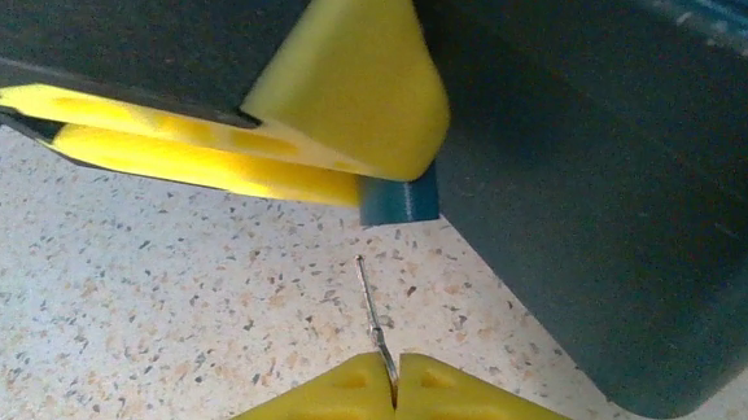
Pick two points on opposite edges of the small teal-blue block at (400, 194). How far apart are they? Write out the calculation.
True size ≈ 1.5 cm
Edges: (362, 199), (437, 190)
Apparent size = √((437 − 362)² + (199 − 190)²) = 76 px
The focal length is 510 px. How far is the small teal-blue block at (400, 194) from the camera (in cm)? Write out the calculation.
Depth = focal length × true size / apparent size = 510 × 1.5 / 76 = 10.1 cm
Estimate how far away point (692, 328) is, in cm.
7.9
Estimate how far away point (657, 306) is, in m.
0.083
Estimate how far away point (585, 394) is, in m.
0.128
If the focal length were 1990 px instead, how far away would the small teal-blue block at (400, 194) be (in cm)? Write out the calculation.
Depth = focal length × true size / apparent size = 1990 × 1.5 / 76 = 39.3 cm
